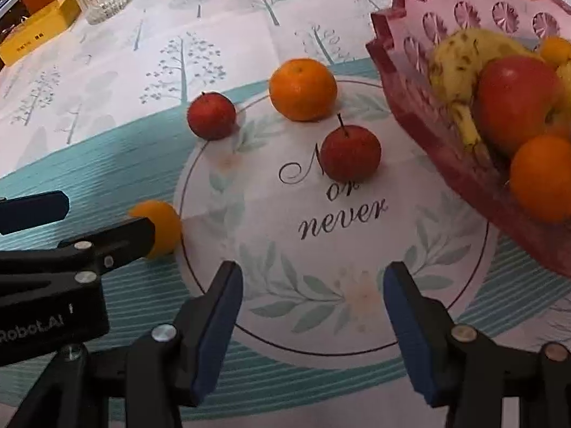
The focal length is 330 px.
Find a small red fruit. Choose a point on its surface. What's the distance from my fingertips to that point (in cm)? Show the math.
Where the fingertips would meet: at (315, 273), depth ≈ 12.9 cm
Small red fruit: at (213, 111), depth ≈ 21.0 cm
Ahead = object depth − fingertip depth = 21.0 − 12.9 = 8.1 cm
Right of the fingertips ≈ -6.7 cm
Down from the fingertips ≈ -8.3 cm
Straight-line distance = √(ahead² + right² + down²) = √(8.1² + (-6.7)² + (-8.3)²) = 13.4 cm
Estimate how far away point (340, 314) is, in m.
0.157
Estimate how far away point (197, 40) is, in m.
0.313
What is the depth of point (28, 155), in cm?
25.1
